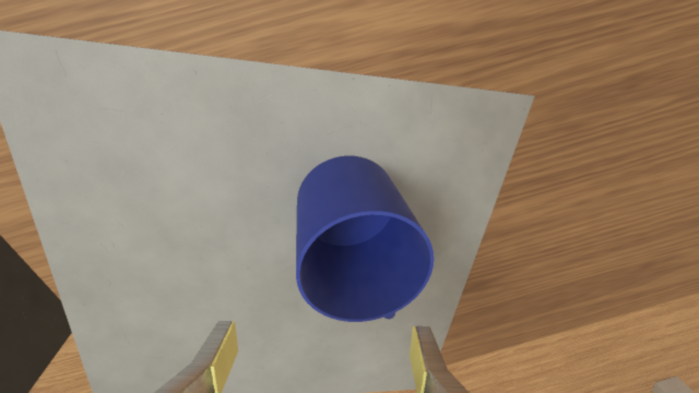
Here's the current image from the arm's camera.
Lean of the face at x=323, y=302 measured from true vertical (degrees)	0°
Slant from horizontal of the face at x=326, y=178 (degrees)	89°
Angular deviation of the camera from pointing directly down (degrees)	29°
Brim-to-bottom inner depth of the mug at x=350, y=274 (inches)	3.0 in
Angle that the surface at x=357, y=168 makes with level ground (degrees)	89°
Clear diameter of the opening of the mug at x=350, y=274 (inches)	2.9 in
